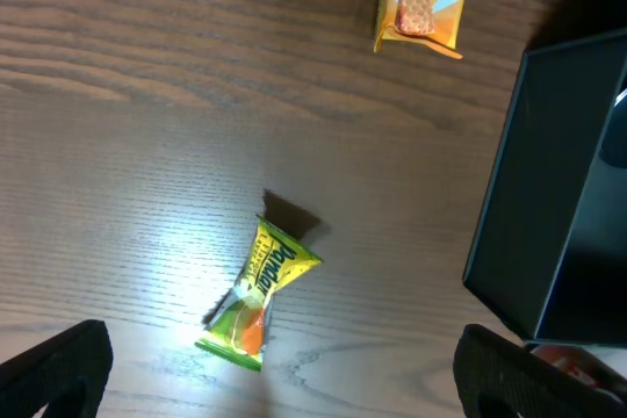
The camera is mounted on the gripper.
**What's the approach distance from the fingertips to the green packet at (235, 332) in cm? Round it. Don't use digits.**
Fourteen centimetres

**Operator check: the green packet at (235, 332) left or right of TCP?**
Left

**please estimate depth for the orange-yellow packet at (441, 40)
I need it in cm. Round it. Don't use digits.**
Twenty-four centimetres

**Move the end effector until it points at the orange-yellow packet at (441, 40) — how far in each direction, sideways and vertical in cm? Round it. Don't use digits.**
Right ten centimetres / up six centimetres

